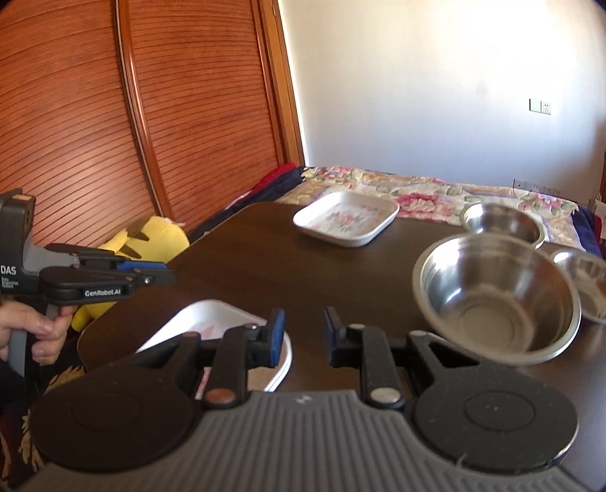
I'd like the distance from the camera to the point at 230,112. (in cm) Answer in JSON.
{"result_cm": 104.6}
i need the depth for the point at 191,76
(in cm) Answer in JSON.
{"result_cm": 84.1}
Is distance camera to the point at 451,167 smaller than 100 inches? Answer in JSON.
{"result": true}
